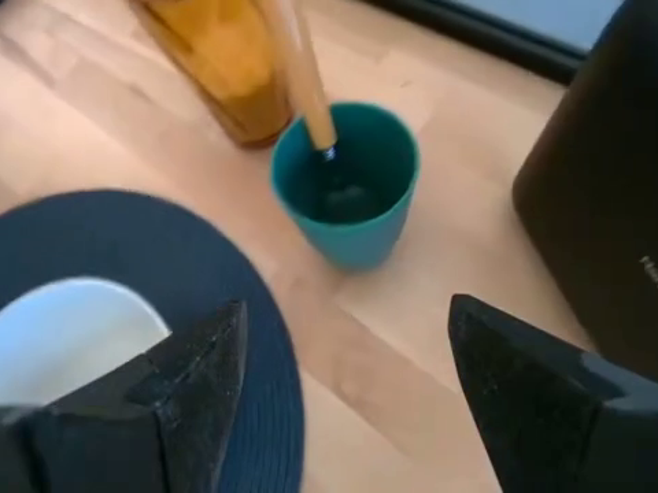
Does the spoon at [300, 74] sit right of your fingertips? Answer: no
Would the small plastic cup at [346, 181] have to move left to line up with the gripper? Answer: yes
To head to the small plastic cup at [346, 181], should the spoon at [300, 74] move down or up in the image? Answer: down
